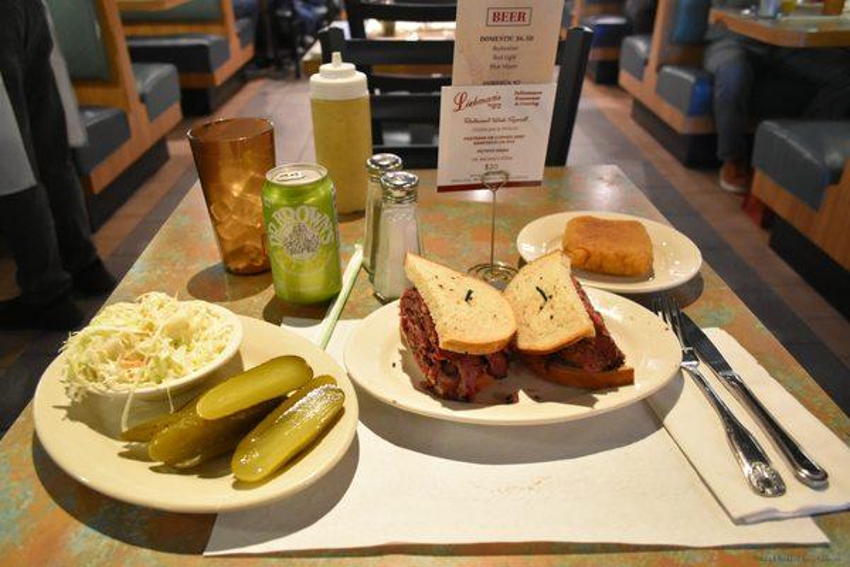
the yellow squeeze bottle seen at [342, 129] breadth	59 millimeters
the white dinner plate seen at [533, 391] estimated length	243 millimeters
physically larger of the chopped cabbage seen at [143, 345], the yellow squeeze bottle seen at [342, 129]	the yellow squeeze bottle
the white paper placemat seen at [499, 486] longest dimension	389 millimeters
farther from camera (the silver fork seen at [728, 420] vs the yellow squeeze bottle seen at [342, 129])	the yellow squeeze bottle
